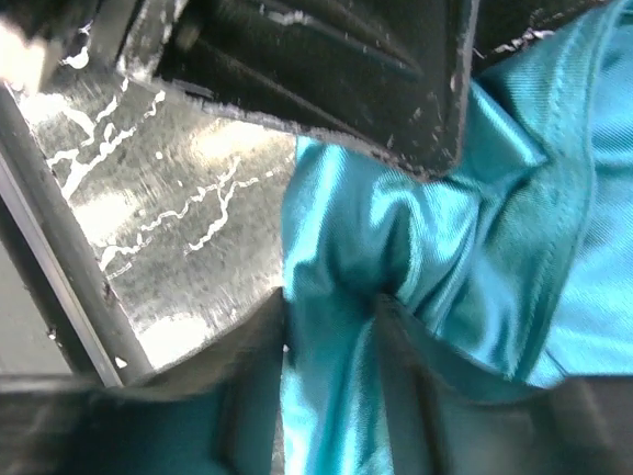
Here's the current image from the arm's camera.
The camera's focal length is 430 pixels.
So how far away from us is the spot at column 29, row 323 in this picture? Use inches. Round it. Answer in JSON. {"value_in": 8}
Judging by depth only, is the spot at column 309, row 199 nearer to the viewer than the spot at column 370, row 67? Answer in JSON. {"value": false}
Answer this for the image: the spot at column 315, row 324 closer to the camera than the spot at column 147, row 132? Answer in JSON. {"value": true}
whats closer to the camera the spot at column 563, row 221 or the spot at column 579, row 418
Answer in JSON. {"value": "spot at column 579, row 418"}
